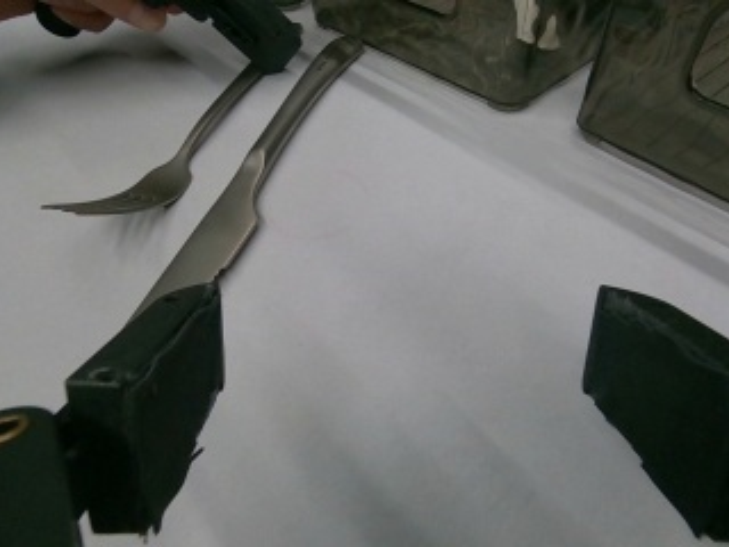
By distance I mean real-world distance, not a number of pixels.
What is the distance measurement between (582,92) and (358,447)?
0.18 meters

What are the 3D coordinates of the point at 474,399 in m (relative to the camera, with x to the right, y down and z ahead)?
(0.030, 0.035, 0.137)

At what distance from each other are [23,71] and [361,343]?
0.29m

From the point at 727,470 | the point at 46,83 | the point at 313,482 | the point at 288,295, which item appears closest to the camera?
the point at 727,470

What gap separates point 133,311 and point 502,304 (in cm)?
12.3

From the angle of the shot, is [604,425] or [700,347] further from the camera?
[604,425]

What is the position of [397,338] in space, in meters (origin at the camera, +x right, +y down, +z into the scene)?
(0.010, 0.020, 0.151)

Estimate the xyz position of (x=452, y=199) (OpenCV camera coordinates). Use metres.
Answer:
(0.033, -0.028, 0.187)

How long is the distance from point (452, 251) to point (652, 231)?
68 millimetres

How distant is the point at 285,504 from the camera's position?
0.405 ft

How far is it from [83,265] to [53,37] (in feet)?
0.76

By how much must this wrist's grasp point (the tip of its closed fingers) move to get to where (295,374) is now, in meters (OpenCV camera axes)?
(-0.027, 0.023, 0.034)

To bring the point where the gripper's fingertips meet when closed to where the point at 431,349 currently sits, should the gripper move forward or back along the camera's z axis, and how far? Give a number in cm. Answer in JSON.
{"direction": "forward", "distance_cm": 3.5}

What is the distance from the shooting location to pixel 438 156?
204mm

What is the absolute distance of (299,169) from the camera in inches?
8.14

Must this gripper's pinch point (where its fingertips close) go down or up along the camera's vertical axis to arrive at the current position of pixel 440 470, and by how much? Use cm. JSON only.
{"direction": "down", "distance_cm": 4.3}

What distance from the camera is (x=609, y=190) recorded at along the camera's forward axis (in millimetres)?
182

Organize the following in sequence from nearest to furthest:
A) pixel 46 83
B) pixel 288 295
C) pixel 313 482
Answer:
pixel 313 482
pixel 288 295
pixel 46 83

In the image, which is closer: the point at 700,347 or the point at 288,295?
the point at 700,347

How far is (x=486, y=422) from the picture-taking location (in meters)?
0.13

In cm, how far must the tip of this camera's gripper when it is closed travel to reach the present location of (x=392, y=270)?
5.6

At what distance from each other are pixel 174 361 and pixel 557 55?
206mm

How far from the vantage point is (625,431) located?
0.286 ft

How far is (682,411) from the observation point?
0.07 m

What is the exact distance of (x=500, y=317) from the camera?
0.15 metres

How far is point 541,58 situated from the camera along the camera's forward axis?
204 millimetres

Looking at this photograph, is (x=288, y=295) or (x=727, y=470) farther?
(x=288, y=295)
